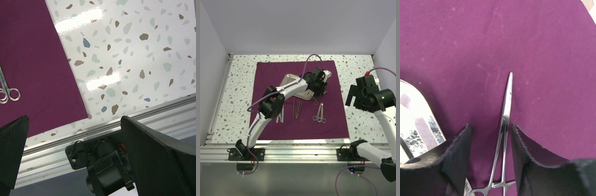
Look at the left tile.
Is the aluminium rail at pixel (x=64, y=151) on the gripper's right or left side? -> left
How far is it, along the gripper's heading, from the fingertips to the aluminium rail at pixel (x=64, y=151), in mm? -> 83 millimetres
